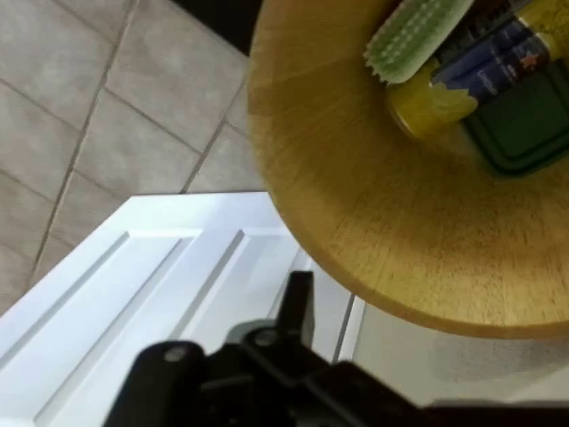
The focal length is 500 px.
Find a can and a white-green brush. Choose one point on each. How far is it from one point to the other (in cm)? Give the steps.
Can: pixel (501, 48), depth ~ 33.3 cm
White-green brush: pixel (432, 10), depth ~ 32.5 cm
Gap across the image ~ 5.2 cm
Depth gap = 33.3 - 32.5 = 0.8 cm
Total distance = sqrt(gap across the image**2 + depth gap**2) = sqrt(5.2**2 + 0.8**2) = 5.3 cm
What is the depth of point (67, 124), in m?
1.429
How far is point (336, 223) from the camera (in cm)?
35.8
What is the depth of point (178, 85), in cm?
130.4
